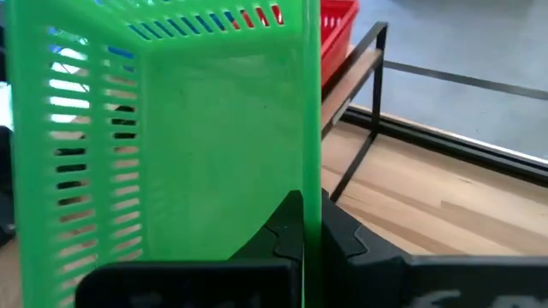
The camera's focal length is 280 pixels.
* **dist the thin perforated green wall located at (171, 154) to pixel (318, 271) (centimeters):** 13.3
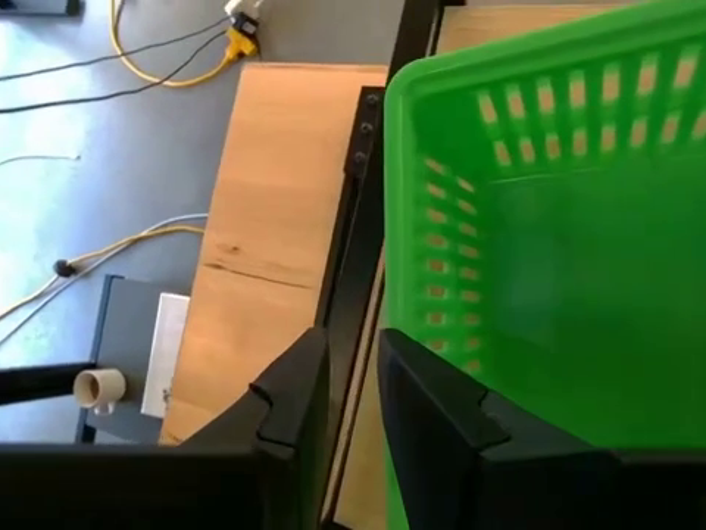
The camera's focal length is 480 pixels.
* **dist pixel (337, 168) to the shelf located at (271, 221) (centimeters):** 6.5
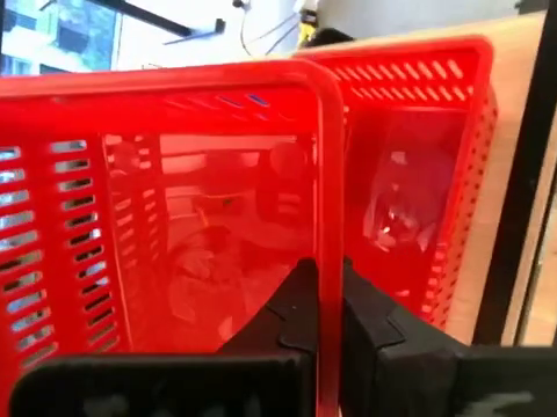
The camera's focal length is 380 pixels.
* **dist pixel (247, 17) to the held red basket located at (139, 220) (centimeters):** 211.2
